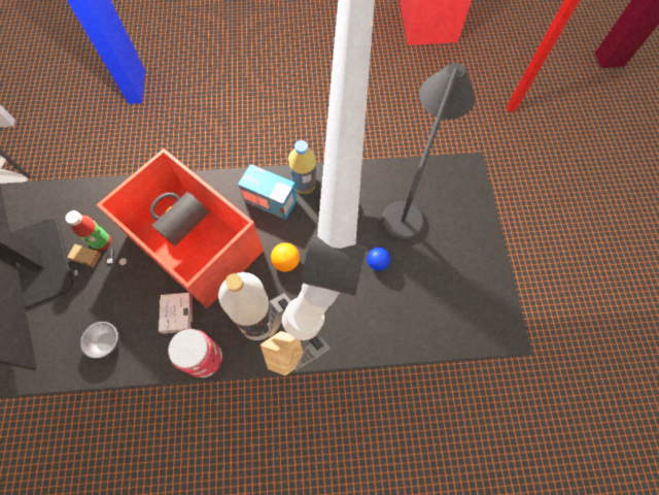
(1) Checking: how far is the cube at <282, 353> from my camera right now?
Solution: About 80 cm.
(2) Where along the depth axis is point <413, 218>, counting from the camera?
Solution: About 119 cm.
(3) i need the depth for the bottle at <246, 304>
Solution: About 85 cm.
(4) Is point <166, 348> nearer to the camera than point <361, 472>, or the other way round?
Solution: Point <166, 348>.
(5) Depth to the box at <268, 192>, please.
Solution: About 113 cm.
